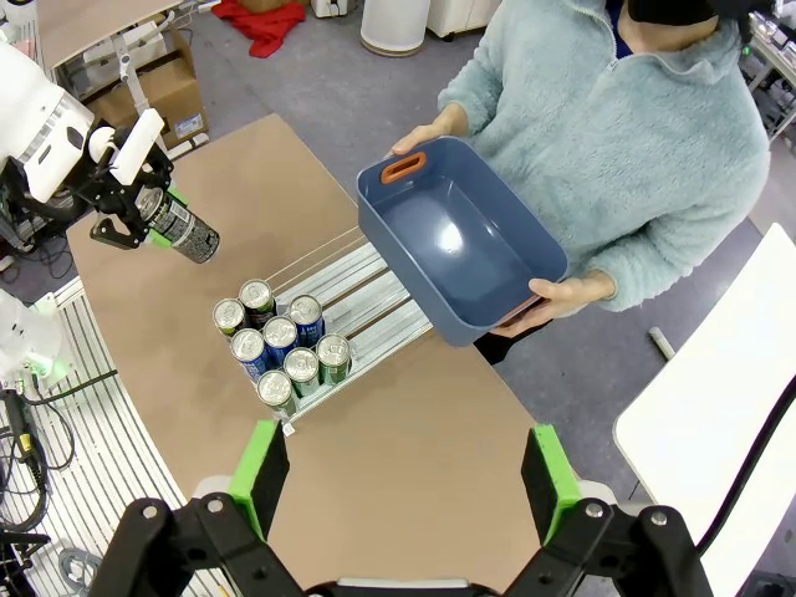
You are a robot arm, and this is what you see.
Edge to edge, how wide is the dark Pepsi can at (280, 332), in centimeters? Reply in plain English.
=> The dark Pepsi can at (280, 332) has a width of 4.7 cm.
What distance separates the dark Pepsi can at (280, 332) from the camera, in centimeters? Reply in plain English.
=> The distance from the camera to the dark Pepsi can at (280, 332) is 66.0 cm.
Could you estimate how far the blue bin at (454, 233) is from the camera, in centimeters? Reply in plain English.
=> The blue bin at (454, 233) has a depth from the camera of 70.3 cm.
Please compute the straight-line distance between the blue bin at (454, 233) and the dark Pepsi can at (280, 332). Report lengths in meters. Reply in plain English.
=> The Euclidean distance from the blue bin at (454, 233) to the dark Pepsi can at (280, 332) measures 0.312 m.
